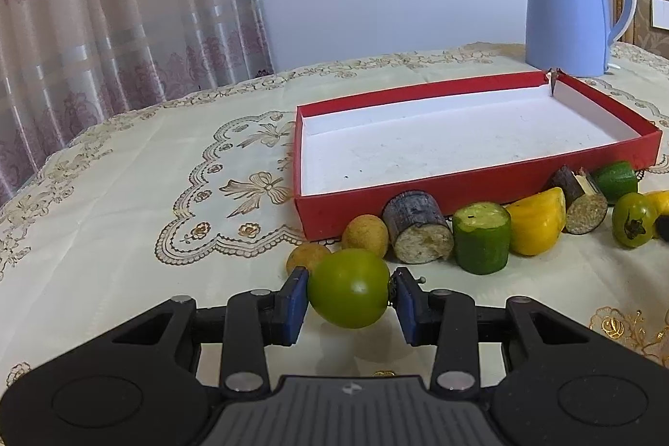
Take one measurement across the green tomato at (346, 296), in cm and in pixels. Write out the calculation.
True size ≈ 3.2 cm
Opposite edges: (344, 328), (351, 248)
Size in pixels = √((351 - 344)² + (328 - 248)²) = 80 px
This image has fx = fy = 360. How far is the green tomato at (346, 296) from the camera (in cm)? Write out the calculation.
Depth = focal length × true size / size in pixels = 360 × 3.2 / 80 = 14.4 cm
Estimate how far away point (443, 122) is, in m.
0.367
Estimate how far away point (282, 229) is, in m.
0.255
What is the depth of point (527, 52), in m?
0.542
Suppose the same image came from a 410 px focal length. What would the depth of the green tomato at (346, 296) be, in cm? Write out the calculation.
Depth = focal length × true size / size in pixels = 410 × 3.2 / 80 = 16.4 cm
